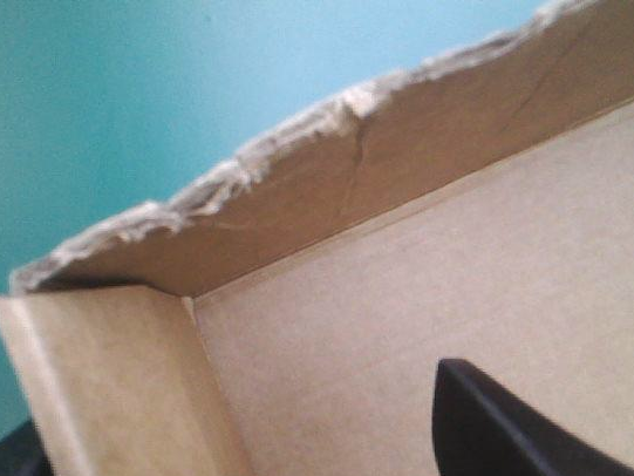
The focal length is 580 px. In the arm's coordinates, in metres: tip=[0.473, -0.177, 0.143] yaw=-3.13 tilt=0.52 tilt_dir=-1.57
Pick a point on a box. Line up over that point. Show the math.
Box: at (225, 352)
Where the gripper would land: (277, 386)
Error right in the image: about -0.016 m
Error up in the image: about 0.010 m
Image right, in the arm's axes = (cos(yaw), sin(yaw)) = (cos(-3.13), sin(-3.13)) = (-1.000, -0.012)
Image up, in the arm's axes = (-sin(yaw), cos(yaw)) = (0.012, -1.000)
Move = error right * image right + error up * image up = -0.016 * (-1.000, -0.012) + 0.010 * (0.012, -1.000) = (0.016, -0.010) m
Goal = tip + move = (0.473, -0.177) + (0.016, -0.010) = (0.489, -0.187) m
Length of the move = sqrt(0.016^2 + (-0.010)^2) = 0.019 m
Lined up already (within 0.02 m)? 0.019 < 0.02, so yes
